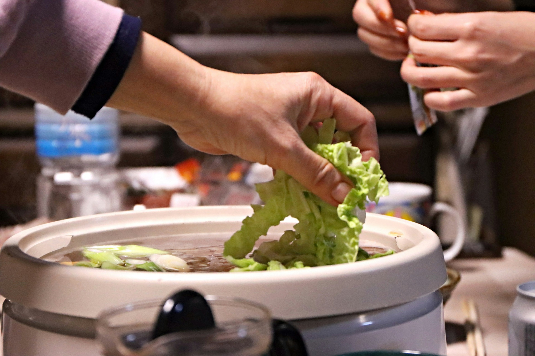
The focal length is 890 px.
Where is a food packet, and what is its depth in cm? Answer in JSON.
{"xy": [421, 108], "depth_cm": 86.3}
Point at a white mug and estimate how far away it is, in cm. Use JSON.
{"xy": [418, 210], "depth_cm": 96.8}
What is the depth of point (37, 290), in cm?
53.0
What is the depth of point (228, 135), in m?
0.57
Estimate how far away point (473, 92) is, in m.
0.89
